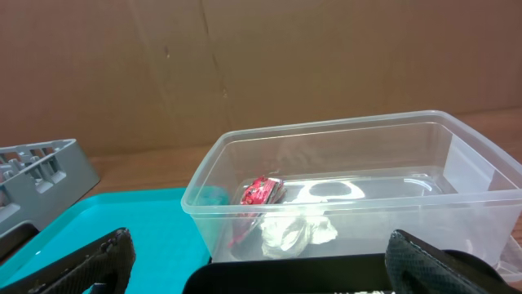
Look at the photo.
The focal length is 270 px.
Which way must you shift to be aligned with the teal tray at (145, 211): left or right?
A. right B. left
B
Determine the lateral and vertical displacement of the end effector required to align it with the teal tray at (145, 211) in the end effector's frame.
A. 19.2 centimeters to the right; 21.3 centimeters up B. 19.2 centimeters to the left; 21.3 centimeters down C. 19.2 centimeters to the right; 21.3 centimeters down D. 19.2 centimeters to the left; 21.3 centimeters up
B
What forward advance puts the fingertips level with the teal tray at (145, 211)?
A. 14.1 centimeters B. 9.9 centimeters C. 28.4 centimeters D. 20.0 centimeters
C
